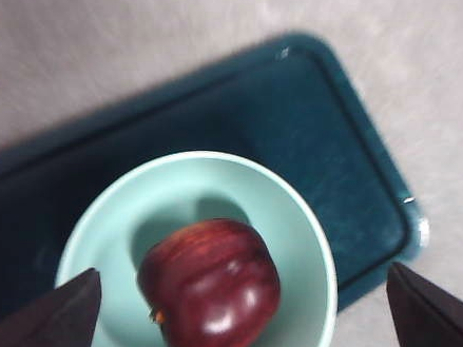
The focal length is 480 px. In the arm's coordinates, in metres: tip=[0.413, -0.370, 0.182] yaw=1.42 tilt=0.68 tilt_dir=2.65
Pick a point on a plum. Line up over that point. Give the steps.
Plum: pixel (209, 291)
Spot straight below the gripper: (194, 288)
Error right in the image ≈ 0.006 m
Error up in the image ≈ -0.002 m
Image right, in the arm's axes = (cos(yaw), sin(yaw)) = (cos(1.42), sin(1.42)) = (0.150, 0.989)
Image up, in the arm's axes = (-sin(yaw), cos(yaw)) = (-0.989, 0.150)
Move = error right · image right + error up · image up = 0.006 · (0.150, 0.989) + (-0.002) · (-0.989, 0.150) = (0.003, 0.006) m
Target = tip + move = (0.413, -0.370) + (0.003, 0.006) = (0.416, -0.364) m
Distance to move = √(0.003² + 0.006²) = 0.007 m
Lined up to begin with (within 0.02 m)? 0.007 < 0.02, so yes
